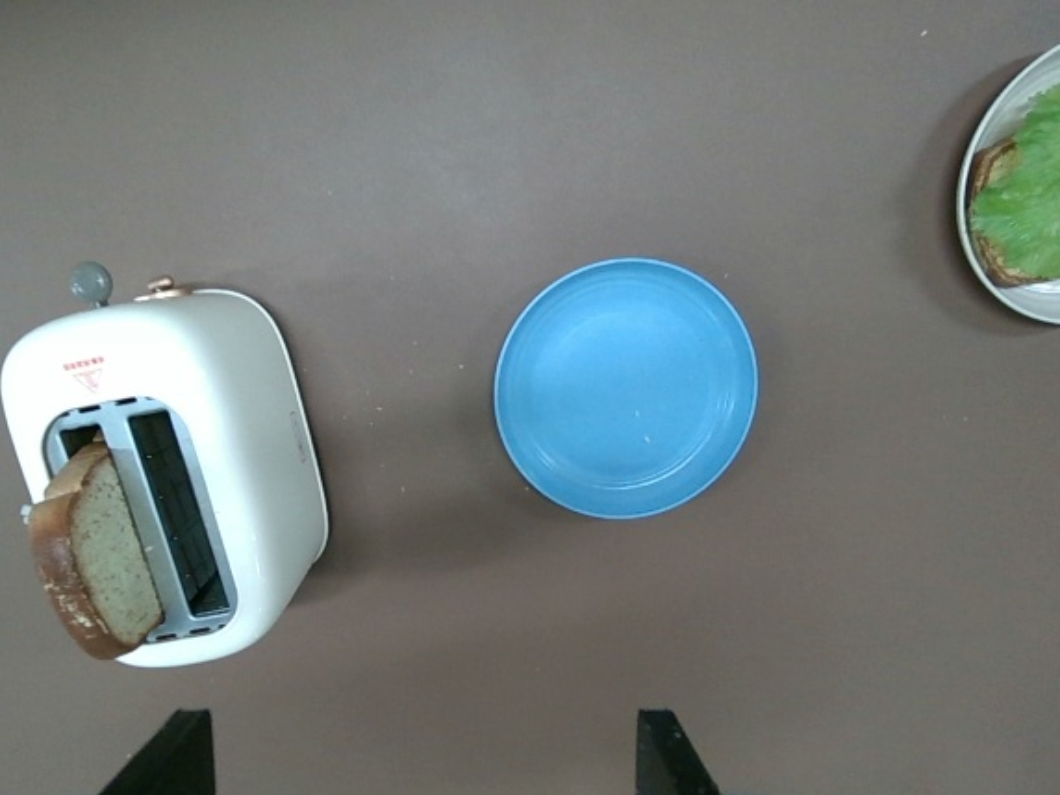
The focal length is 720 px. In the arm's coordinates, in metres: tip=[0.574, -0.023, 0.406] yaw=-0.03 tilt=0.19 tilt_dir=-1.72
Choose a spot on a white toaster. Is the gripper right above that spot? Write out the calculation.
White toaster: pixel (234, 371)
Going straight down, the gripper lands at: (471, 385)
Gap right in the image ~ -0.140 m
Gap up in the image ~ 0.036 m
Image right, in the arm's axes = (cos(yaw), sin(yaw)) = (cos(-0.03), sin(-0.03)) = (1.000, -0.030)
Image up, in the arm's axes = (-sin(yaw), cos(yaw)) = (0.030, 1.000)
Move = gap right * image right + gap up * image up = -0.140 * (1.000, -0.030) + 0.036 * (0.030, 1.000) = (-0.139, 0.040) m
New position = tip + move = (0.574, -0.023) + (-0.139, 0.040) = (0.435, 0.017) m
Distance to move = sqrt((-0.139)**2 + 0.040**2) = 0.145 m
Lined up (within 0.02 m)? 0.145 >= 0.02, so no
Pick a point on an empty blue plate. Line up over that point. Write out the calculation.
Empty blue plate: pixel (623, 386)
Going straight down, the gripper lands at: (471, 385)
Gap right in the image ~ 0.117 m
Gap up in the image ~ -0.001 m
Image right, in the arm's axes = (cos(yaw), sin(yaw)) = (cos(-0.03), sin(-0.03)) = (1.000, -0.030)
Image up, in the arm's axes = (-sin(yaw), cos(yaw)) = (0.030, 1.000)
Move = gap right * image right + gap up * image up = 0.117 * (1.000, -0.030) + (-0.001) * (0.030, 1.000) = (0.117, -0.005) m
New position = tip + move = (0.574, -0.023) + (0.117, -0.005) = (0.691, -0.028) m
Distance to move = sqrt(0.117**2 + (-0.005)**2) = 0.117 m
Lined up before the move (within 0.02 m)? 0.117 >= 0.02, so no
